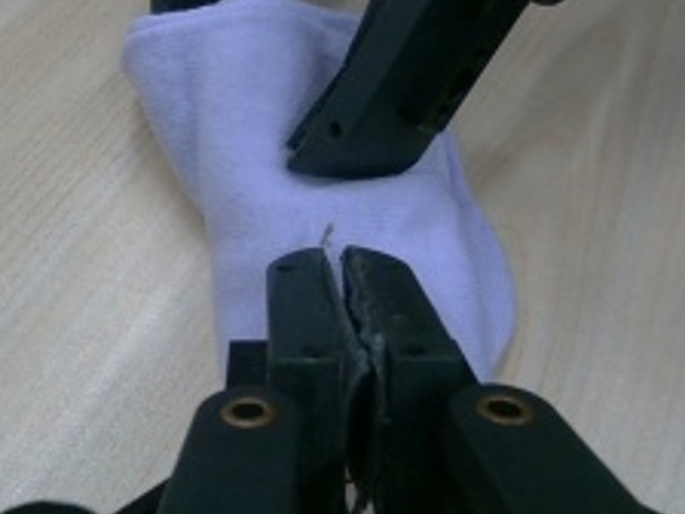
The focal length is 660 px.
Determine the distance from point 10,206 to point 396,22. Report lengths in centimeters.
8.8 centimetres
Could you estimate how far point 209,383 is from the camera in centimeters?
12.4 centimetres
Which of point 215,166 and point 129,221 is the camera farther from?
point 129,221
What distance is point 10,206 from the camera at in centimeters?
13.5 centimetres
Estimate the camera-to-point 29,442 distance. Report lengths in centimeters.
11.4 centimetres
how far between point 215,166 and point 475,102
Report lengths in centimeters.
8.2 centimetres
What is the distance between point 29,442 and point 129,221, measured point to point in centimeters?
4.9 centimetres
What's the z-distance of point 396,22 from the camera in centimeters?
10.7 centimetres
